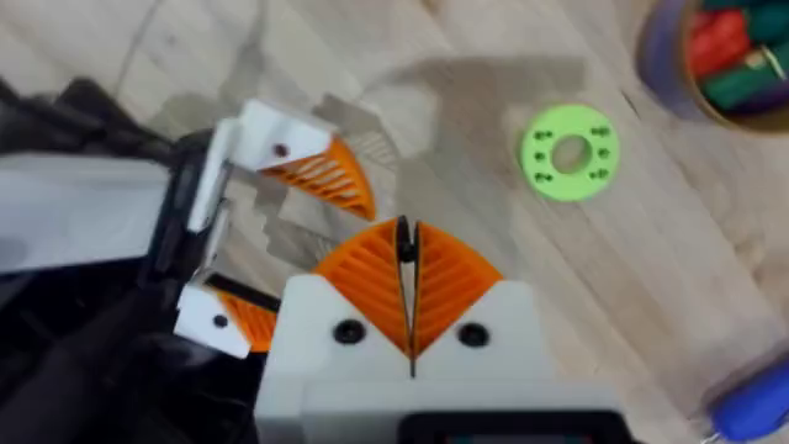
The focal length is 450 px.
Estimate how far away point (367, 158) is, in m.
0.45
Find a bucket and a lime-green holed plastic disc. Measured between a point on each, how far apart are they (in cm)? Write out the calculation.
Bucket: pixel (663, 69), depth ~ 35.5 cm
Lime-green holed plastic disc: pixel (565, 121), depth ~ 41.0 cm
Offset across the image ~ 6.5 cm
Depth offset = 41.0 - 35.5 = 5.5 cm
Distance = sqrt(offset across the image**2 + depth offset**2) = sqrt(6.5**2 + 5.5**2) = 8.5 cm
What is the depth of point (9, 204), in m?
0.20
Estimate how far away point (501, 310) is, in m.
0.15
